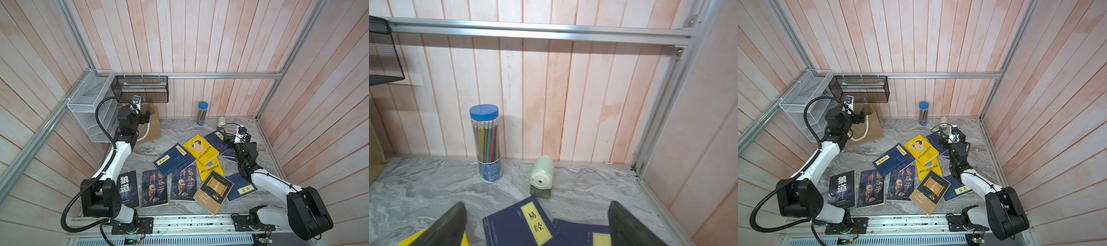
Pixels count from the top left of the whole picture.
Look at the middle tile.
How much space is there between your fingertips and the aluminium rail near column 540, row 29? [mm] 365 millimetres
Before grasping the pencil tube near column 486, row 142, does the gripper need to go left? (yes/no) yes
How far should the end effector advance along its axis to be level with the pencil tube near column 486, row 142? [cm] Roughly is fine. 25 centimetres
